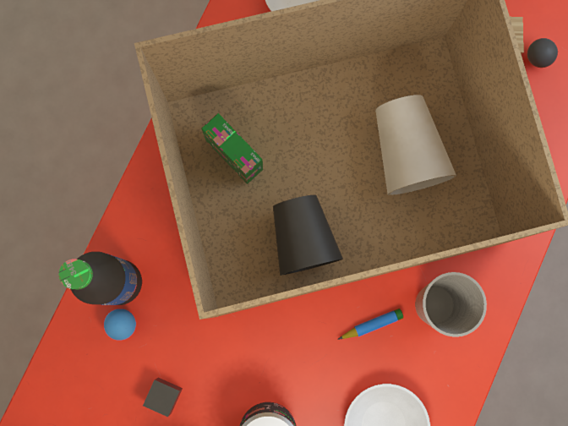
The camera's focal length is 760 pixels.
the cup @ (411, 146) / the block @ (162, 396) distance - 43.7 cm
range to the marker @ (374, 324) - 98.1 cm
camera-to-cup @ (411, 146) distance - 93.8 cm
